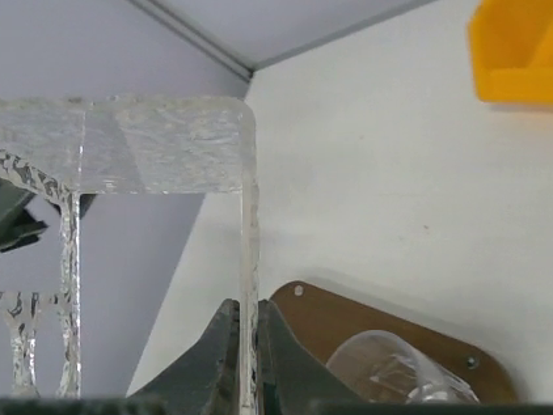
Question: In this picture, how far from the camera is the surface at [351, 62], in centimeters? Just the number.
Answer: 71.3

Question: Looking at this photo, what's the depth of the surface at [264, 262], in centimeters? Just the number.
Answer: 66.8

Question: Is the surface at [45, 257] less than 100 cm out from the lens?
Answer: yes

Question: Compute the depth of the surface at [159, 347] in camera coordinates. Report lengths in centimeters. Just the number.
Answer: 79.3

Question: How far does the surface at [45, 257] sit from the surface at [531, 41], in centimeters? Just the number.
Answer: 72.8

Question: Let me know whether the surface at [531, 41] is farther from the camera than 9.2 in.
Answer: yes

